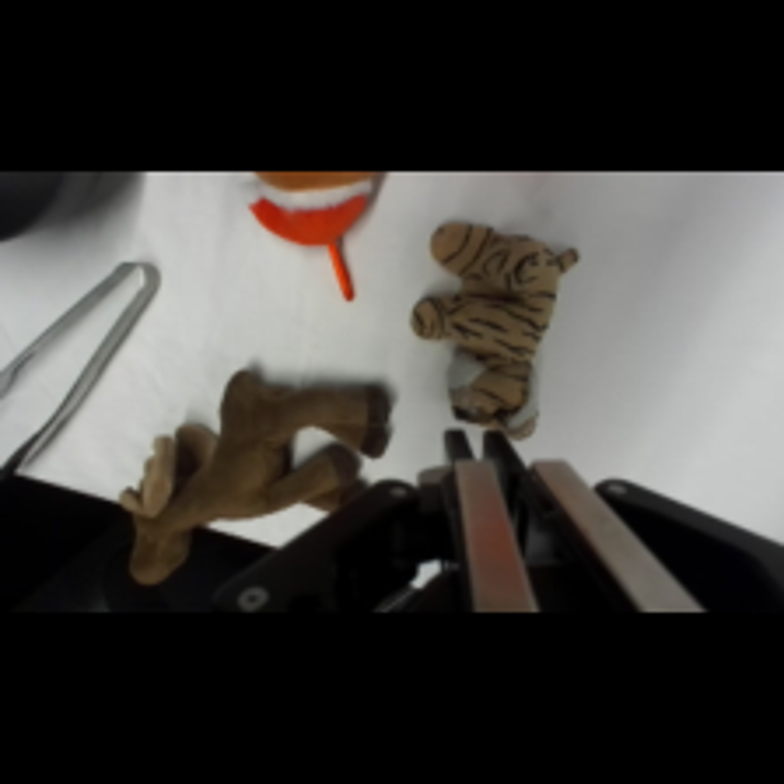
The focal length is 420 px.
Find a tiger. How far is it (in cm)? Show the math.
Position in the image: (498, 320)
Endpoints: (462, 419), (508, 235)
Size in pixels = √((508 − 462)² + (419 − 235)²) = 190 px
Real size ≈ 11.9 cm
Distance = focal length × real size / size in pixels = 420 × 11.9 / 190 = 26.3 cm
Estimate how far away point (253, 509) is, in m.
0.322
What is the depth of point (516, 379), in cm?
27.2
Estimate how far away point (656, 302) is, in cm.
29.8
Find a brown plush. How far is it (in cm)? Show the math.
Position in the image: (197, 477)
Endpoints: (127, 508), (385, 400)
Size in pixels = √((385 − 127)² + (508 − 400)²) = 280 px
Real size ≈ 20.8 cm
Distance = focal length × real size / size in pixels = 420 × 20.8 / 280 = 31.2 cm
